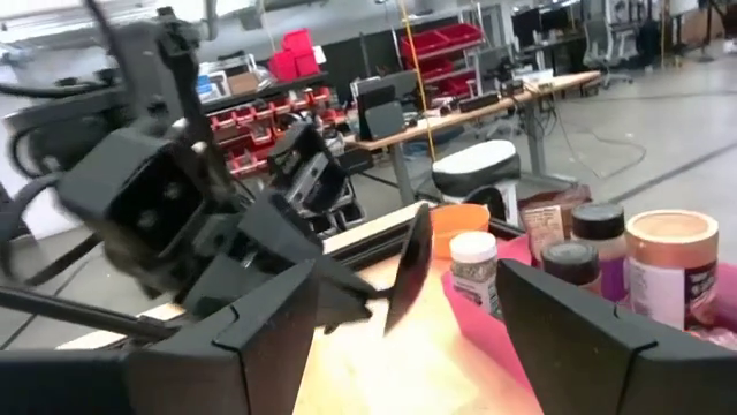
Looking at the image, is the white container seen at (475, 243) situated on the gripper's left or right?
Right.
What's the along-axis gap between the gripper tips and the white container seen at (475, 243) (centimeters)?
23.7 centimeters.
